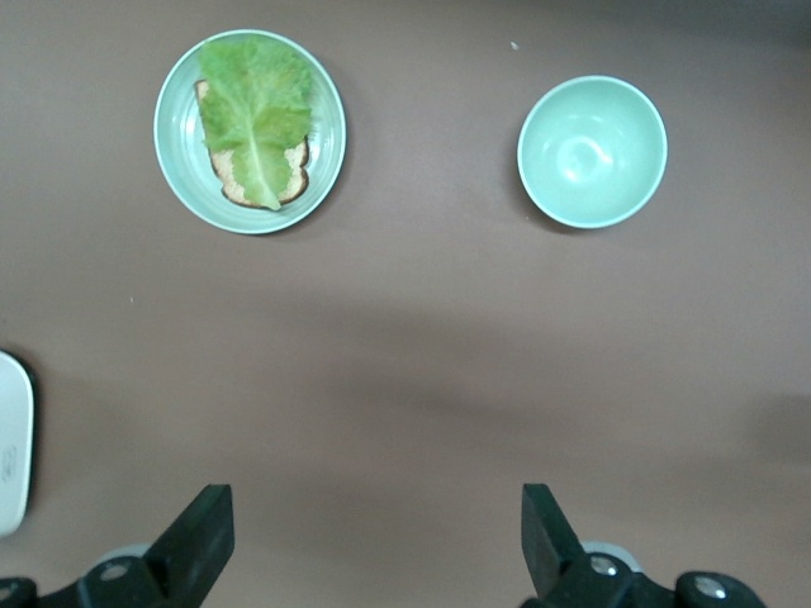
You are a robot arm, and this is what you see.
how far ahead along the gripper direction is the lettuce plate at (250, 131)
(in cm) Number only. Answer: 33.5
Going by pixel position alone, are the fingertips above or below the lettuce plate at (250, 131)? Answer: below
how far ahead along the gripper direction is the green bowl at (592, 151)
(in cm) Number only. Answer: 33.6
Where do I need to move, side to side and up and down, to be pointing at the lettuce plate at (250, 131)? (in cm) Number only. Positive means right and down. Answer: -14.7, -20.9
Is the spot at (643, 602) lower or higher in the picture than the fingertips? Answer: lower
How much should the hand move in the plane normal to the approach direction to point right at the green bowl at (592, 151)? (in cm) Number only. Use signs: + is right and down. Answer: 19.0, -18.9
